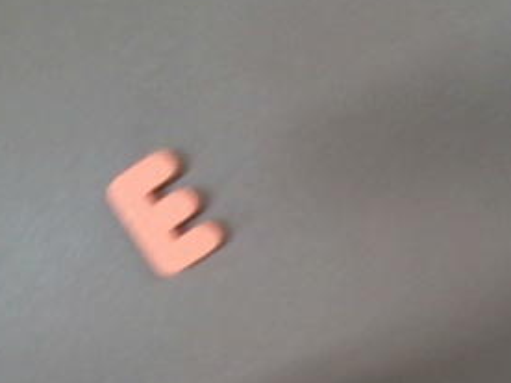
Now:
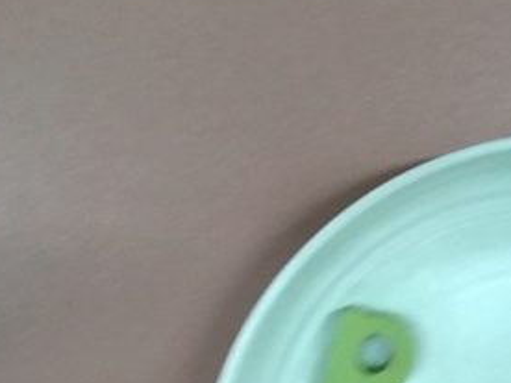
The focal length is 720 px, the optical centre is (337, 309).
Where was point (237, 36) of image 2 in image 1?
out of view
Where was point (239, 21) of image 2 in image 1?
out of view
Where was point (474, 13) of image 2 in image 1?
out of view
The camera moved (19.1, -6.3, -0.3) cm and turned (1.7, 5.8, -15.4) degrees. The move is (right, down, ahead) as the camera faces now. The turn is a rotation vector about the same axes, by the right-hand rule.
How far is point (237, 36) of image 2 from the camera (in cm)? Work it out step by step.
Same point in image 1: out of view, so can't triangulate
Estimated depth ~ 20.4 cm
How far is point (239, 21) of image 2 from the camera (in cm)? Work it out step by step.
Same point in image 1: out of view, so can't triangulate
Estimated depth ~ 20.3 cm
